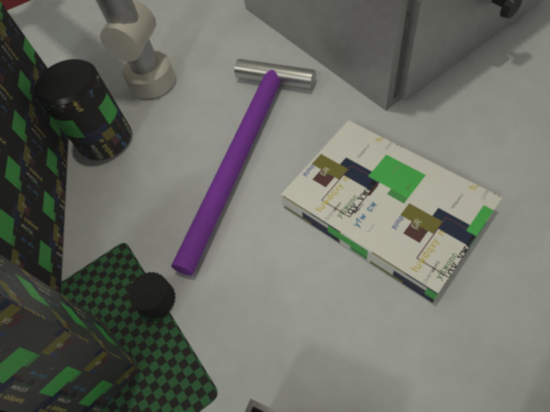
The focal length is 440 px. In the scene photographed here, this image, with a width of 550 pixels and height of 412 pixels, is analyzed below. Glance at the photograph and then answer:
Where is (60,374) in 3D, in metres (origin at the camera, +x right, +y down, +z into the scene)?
(-0.164, 0.129, 0.338)

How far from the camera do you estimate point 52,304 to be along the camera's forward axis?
339 millimetres

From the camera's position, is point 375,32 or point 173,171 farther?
point 173,171

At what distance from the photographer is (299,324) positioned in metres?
0.439

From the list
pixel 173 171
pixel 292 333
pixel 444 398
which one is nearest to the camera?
pixel 444 398

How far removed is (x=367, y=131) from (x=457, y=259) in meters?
0.182

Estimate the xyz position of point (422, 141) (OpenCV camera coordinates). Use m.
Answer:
(0.179, -0.078, 0.536)

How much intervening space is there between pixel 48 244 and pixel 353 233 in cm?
33.1

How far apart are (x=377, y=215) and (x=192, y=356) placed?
0.770 feet

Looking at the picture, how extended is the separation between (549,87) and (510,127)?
3.39 inches

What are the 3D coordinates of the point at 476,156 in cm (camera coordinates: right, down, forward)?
(23.5, -5.8, 51.6)

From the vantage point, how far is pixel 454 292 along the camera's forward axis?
1.434 ft

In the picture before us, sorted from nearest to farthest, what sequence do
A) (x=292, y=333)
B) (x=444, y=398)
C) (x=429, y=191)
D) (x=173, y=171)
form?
(x=444, y=398), (x=292, y=333), (x=429, y=191), (x=173, y=171)

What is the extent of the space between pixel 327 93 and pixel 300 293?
0.283 meters

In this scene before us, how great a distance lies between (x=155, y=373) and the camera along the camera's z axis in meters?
0.431

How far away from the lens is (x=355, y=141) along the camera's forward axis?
517mm

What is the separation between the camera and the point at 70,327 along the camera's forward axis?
0.329m

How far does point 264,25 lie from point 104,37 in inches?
9.72

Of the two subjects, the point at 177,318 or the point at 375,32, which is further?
the point at 375,32

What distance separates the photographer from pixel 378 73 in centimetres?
53.3

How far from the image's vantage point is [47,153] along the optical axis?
53.6 cm

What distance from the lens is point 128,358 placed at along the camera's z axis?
42.4cm
